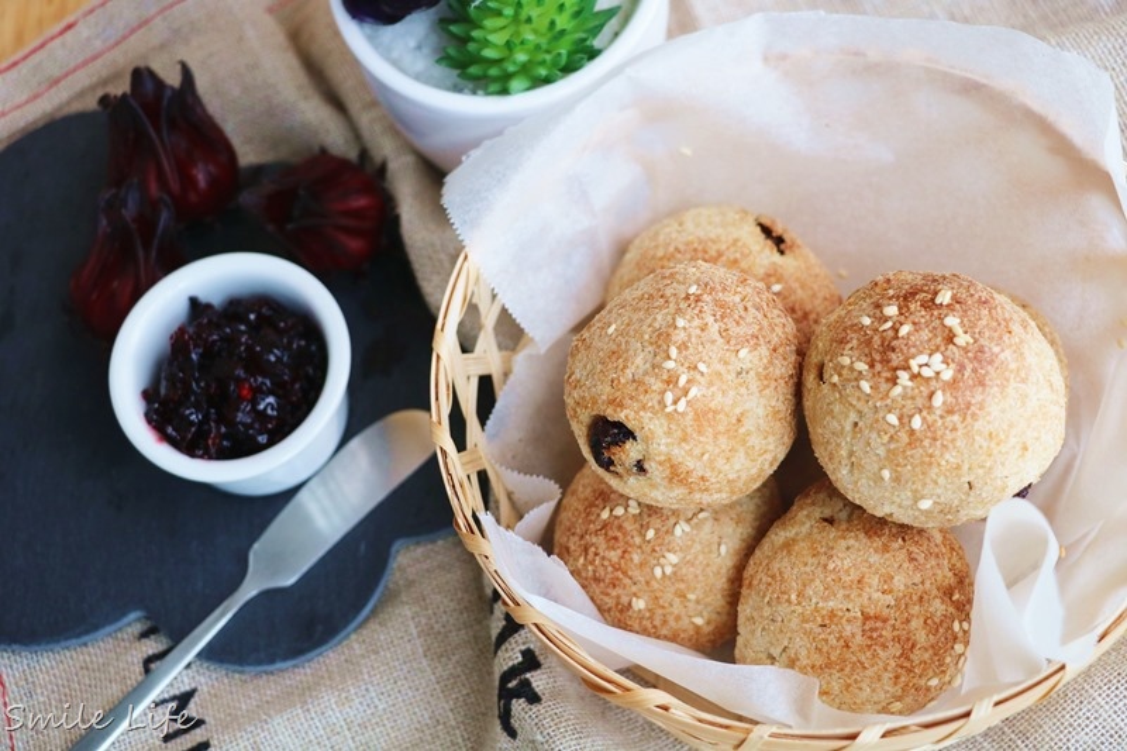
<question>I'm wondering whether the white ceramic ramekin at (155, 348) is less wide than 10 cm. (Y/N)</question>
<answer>Y.</answer>
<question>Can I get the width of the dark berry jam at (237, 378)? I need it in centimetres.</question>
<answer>5.3 cm.</answer>
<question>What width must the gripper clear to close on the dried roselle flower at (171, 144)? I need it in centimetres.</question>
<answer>3.7 cm.</answer>
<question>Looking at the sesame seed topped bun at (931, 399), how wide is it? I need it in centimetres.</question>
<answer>6.4 cm.</answer>
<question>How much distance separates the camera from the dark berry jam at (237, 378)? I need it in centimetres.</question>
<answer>45.9 cm.</answer>
